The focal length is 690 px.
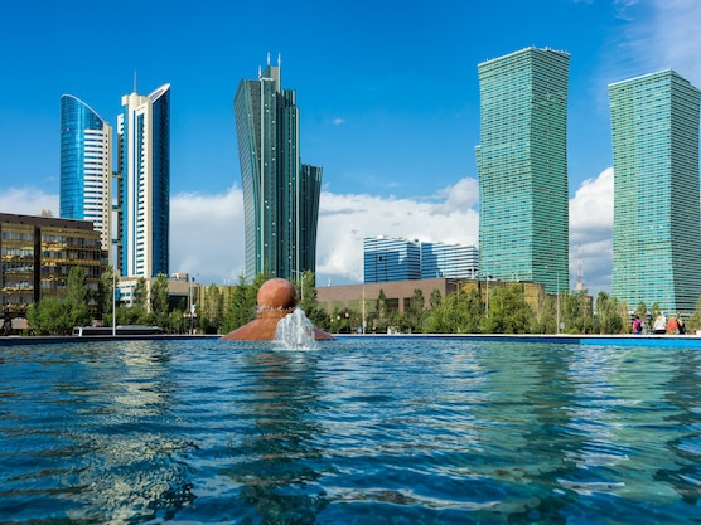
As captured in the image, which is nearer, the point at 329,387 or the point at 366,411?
the point at 366,411

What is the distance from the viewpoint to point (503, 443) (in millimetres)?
7663

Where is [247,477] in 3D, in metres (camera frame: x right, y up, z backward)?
(-0.92, -1.92, -6.14)

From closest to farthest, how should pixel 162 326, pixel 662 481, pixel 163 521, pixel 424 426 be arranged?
pixel 163 521
pixel 662 481
pixel 424 426
pixel 162 326

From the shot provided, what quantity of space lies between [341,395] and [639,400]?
504 cm

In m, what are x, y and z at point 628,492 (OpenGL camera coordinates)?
(2.28, -1.89, -5.69)

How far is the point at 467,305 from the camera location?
222ft

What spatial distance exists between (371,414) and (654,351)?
22344mm

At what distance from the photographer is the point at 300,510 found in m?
5.19

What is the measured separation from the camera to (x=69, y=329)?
61818mm

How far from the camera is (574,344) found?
38.8m

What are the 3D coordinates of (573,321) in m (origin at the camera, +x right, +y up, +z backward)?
(21.82, -5.82, -67.99)

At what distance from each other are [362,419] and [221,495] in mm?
4054

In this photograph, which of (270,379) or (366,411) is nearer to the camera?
(366,411)

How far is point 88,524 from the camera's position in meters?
4.80

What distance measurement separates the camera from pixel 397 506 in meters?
5.31

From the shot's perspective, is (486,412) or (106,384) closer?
(486,412)

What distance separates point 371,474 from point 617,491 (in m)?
2.10

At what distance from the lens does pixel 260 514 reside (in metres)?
5.09

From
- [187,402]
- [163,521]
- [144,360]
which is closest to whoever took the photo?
[163,521]

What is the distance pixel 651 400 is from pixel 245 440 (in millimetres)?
7255

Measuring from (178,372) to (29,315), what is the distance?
51.9 meters

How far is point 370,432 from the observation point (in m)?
8.42
